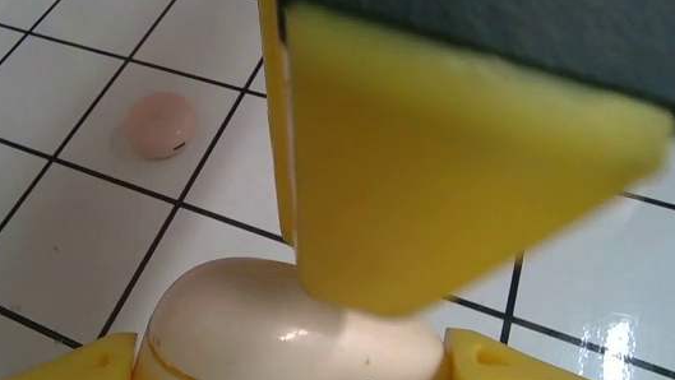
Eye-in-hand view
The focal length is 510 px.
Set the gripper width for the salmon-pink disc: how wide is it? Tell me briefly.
50 millimetres wide.
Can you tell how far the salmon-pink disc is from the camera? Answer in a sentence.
I'd say 328 millimetres.
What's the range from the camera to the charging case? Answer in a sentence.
That's 74 millimetres.
